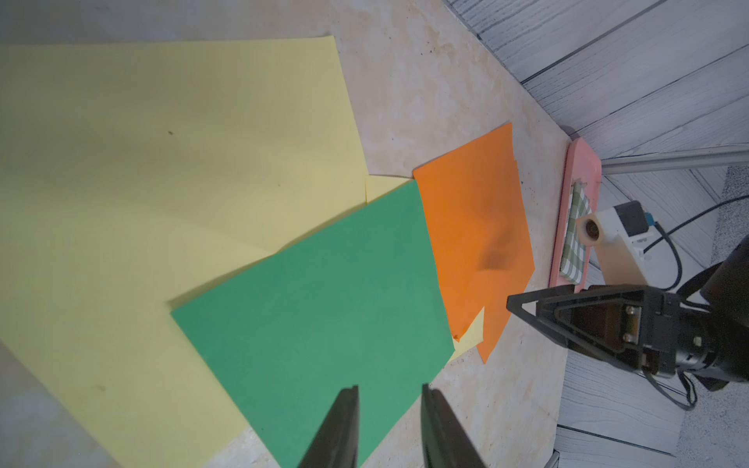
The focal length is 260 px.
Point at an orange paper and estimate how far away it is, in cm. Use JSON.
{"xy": [469, 182], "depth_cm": 28.8}
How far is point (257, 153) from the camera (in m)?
0.147
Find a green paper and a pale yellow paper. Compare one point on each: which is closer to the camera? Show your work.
Green paper: pixel (331, 317), depth ≈ 19.1 cm
Pale yellow paper: pixel (472, 338), depth ≈ 32.9 cm
Depths: 19.1 < 32.9
Answer: green paper
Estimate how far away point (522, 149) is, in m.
0.364
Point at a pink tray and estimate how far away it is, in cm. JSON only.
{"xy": [583, 161], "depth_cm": 50.6}
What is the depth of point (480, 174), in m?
0.302
